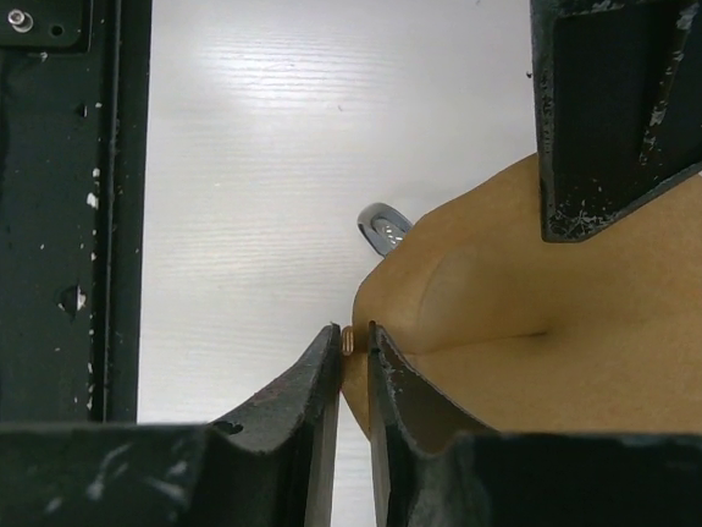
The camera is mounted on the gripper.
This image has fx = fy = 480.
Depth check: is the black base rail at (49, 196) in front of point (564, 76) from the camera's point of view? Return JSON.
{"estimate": false}
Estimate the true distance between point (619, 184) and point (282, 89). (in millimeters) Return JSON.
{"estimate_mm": 250}
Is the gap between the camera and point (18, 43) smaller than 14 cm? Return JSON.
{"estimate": false}
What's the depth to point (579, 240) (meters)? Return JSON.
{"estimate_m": 0.136}
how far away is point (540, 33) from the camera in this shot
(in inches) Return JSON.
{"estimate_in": 3.5}
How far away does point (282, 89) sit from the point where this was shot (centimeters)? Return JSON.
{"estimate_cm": 32.0}
